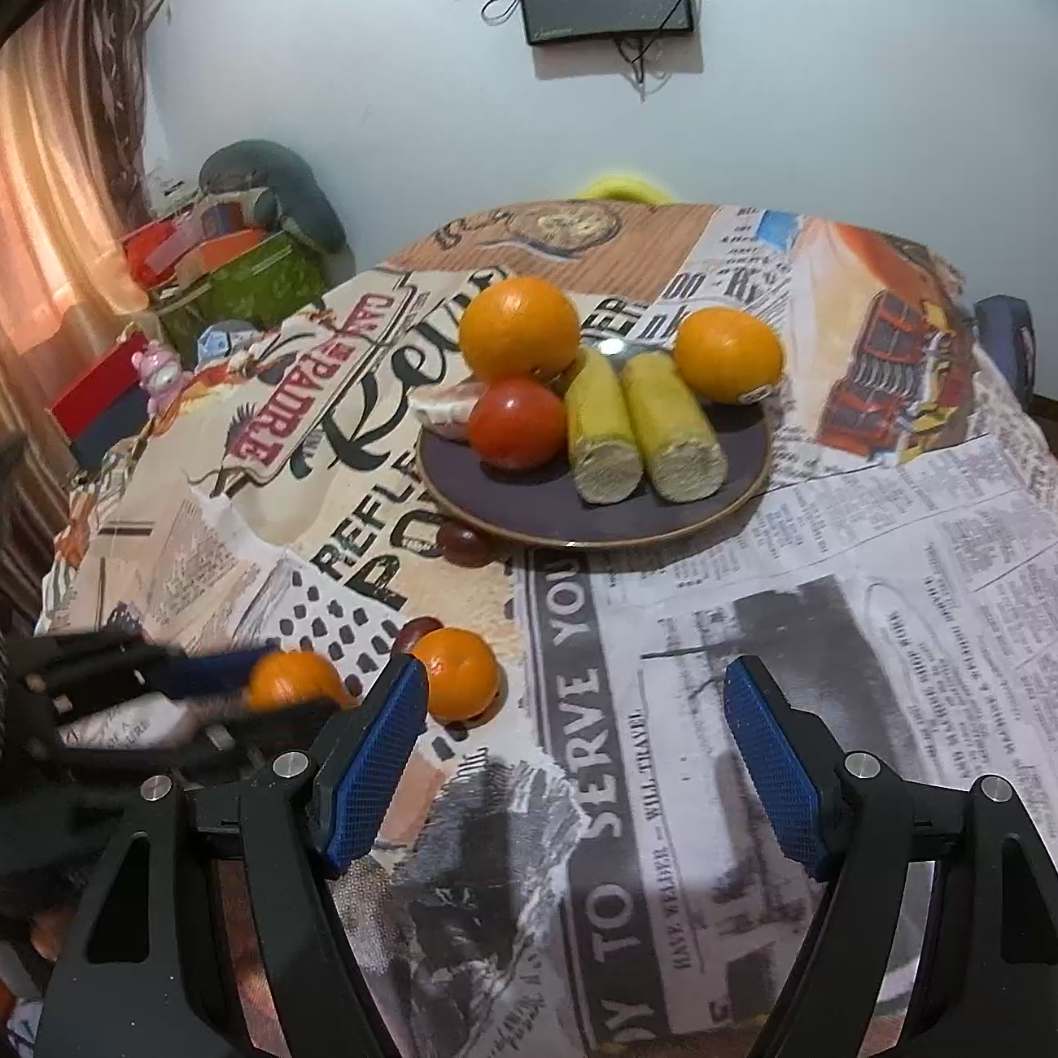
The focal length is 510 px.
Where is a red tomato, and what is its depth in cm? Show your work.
Location: (517, 420)
Endpoints: (468, 424), (566, 424)
Apparent size = 566 - 468 = 98 px
True size: about 4.9 cm
Depth = focal length * true size / apparent size = 510 * 4.9 / 98 = 25.5 cm
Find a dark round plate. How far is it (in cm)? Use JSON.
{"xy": [531, 509], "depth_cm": 24.0}
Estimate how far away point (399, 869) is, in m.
0.137
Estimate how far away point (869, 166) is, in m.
0.816
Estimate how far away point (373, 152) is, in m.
1.056
